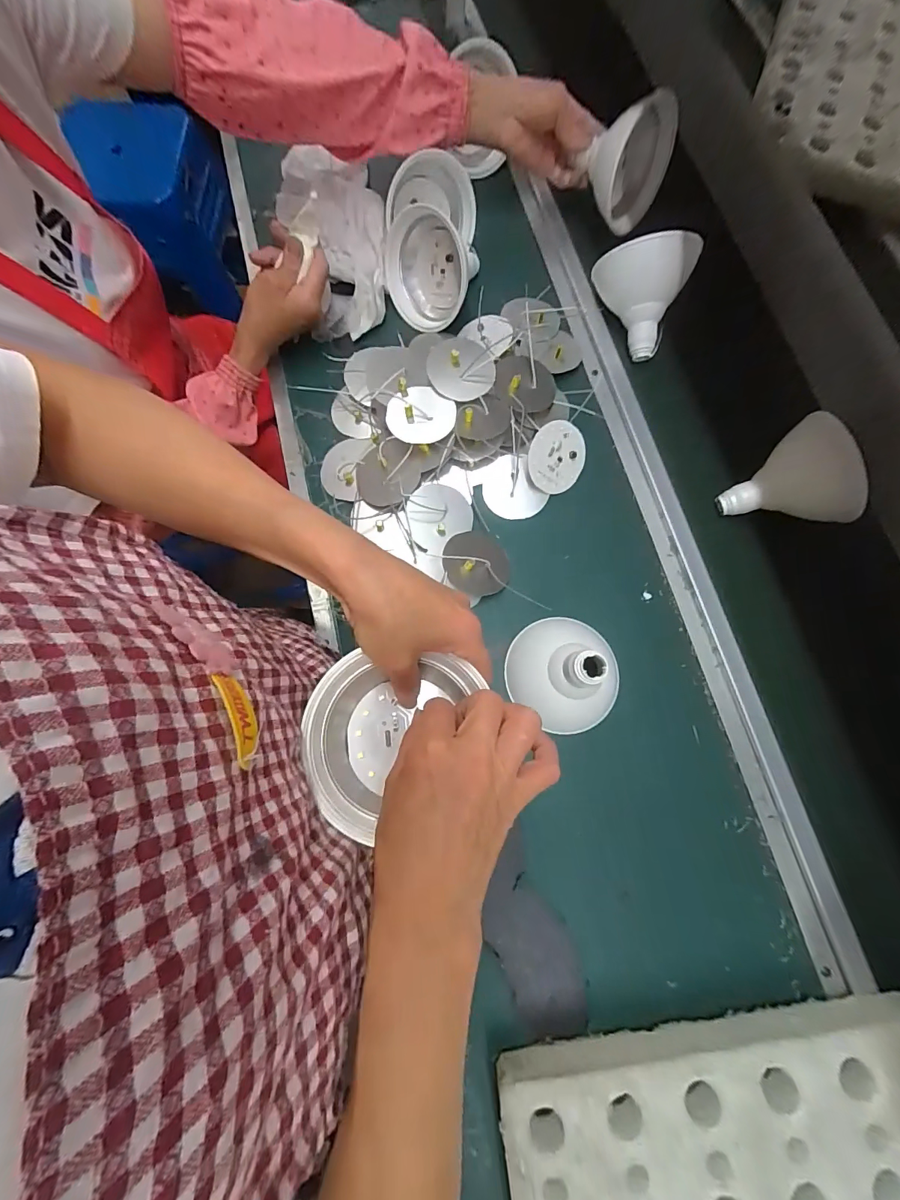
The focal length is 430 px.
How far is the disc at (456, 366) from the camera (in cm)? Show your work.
Endpoints: (426, 370), (495, 370)
Real span ≈ 7.6 cm
Span in pixels = 495 - 426 = 69 px
Depth = focal length * real span / span in pixels = 430 * 7.6 / 69 = 47.4 cm
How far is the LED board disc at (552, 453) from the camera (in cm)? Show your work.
Endpoints: (556, 419), (556, 495)
Real span ≈ 8.3 cm
Span in pixels = 495 - 419 = 76 px
Depth = focal length * real span / span in pixels = 430 * 8.3 / 76 = 47.0 cm
